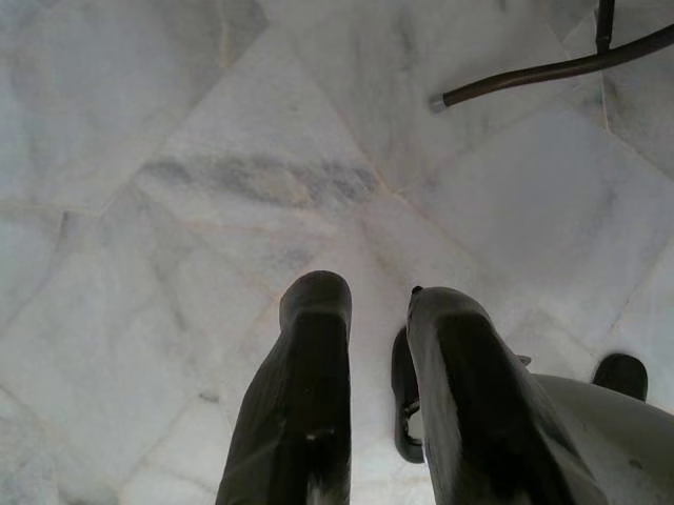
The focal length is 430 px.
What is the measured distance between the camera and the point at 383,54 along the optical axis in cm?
70.8

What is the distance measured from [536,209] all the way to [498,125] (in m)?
0.147

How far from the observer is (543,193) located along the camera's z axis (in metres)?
0.672

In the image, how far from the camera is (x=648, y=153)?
26.48 inches

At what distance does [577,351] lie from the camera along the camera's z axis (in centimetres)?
64.9

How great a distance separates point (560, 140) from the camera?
67.9cm

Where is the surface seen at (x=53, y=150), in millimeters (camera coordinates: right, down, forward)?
(-494, -174, 736)

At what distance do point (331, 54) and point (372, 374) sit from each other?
1.716 feet

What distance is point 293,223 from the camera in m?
0.691

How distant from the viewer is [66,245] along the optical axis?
711mm

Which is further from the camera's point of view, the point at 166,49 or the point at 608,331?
the point at 166,49

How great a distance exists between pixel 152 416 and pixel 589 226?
74.4 centimetres

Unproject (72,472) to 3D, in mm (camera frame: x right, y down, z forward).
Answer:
(-424, 349, 678)

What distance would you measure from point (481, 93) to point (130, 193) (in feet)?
1.891

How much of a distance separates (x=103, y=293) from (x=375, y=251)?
1.462 ft

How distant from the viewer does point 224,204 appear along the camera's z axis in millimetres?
703

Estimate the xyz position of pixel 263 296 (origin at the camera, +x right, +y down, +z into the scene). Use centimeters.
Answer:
(-12.2, 7.0, 68.6)

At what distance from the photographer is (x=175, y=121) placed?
0.726 m

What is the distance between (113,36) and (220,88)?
238 mm
